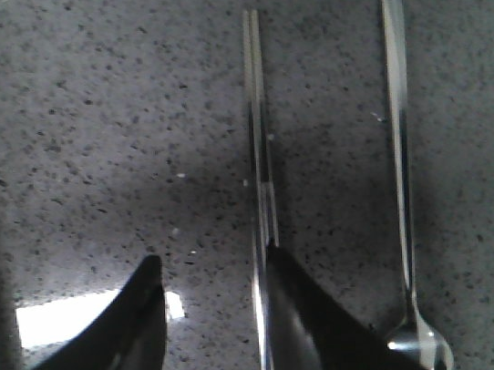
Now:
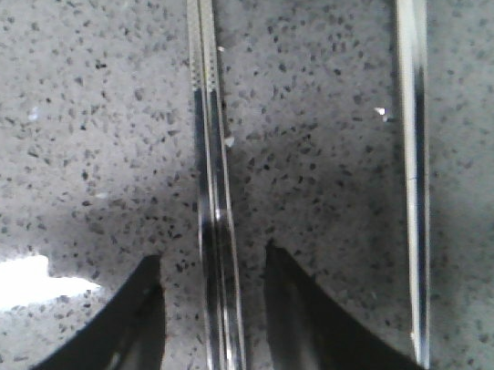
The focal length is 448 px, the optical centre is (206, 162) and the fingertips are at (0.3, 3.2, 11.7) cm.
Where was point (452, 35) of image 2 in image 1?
[424, 63]
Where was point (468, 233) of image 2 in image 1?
[441, 199]
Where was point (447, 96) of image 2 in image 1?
[421, 104]
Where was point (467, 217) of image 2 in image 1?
[439, 187]
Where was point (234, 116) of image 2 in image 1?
[274, 119]
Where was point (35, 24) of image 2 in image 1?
[139, 59]
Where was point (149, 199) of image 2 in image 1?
[213, 177]
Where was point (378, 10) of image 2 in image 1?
[373, 47]
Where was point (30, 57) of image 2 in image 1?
[135, 81]
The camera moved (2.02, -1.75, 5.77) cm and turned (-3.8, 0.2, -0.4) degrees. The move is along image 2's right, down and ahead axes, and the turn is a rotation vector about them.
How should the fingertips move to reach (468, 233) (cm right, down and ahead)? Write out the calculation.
Same point in image 1: (441, 199)
Lens distortion: small
With the camera's turn undone = (441, 199) rotated by (3.8, -0.2, 0.4) degrees = (438, 171)
Disparity in y = 171 - 233 = -62 px
Pixels from centre = 171 - 162 = 9 px
Depth = (focal length · move down - pixels from centre · move ahead) / disparity = (448 · (-1.75) - 9 · 5.77) / (-62) = (-784 - 51.93) / (-62) = -835.93 / (-62) = 13.5 cm
Right of the camera = (x - centre x) · depth / focal length = (468 - 206) · 13.5 / 448 = 7.9 cm
Down from the camera = (y - centre y) · depth / focal length = (233 - 162) · 13.5 / 448 = 2.1 cm
Offset = (right, down, depth) - fingertips = (7.9, 2.1, 13.5) - (0.3, 3.2, 11.7) = (7.6, -1.1, 1.8) cm
Would the fingertips close on that exact spot? no
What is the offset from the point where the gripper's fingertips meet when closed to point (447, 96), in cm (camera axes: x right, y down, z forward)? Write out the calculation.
Same point in image 1: (421, 104)
Lens distortion: small
With the camera's turn undone = (421, 104) rotated by (3.8, -0.2, 0.4) degrees = (422, 75)
Disparity in x = 422 - 447 = -25 px
Pixels from centre = 422 - 206 = 216 px
Depth = (focal length · move right - pixels from centre · move ahead) / disparity = (448 · 2.02 - 216 · 5.77) / (-25) = (904.96 - 1246.32) / (-25) = -341.36 / (-25) = 13.7 cm
Right of the camera = (x - centre x) · depth / focal length = (447 - 206) · 13.7 / 448 = 7.4 cm
Down from the camera = (y - centre y) · depth / focal length = (96 - 162) · 13.7 / 448 = -2.0 cm
Offset = (right, down, depth) - fingertips = (7.4, -2.0, 13.7) - (0.3, 3.2, 11.7) = (7.1, -5.2, 2.0) cm
Would the fingertips close on that exact spot? no
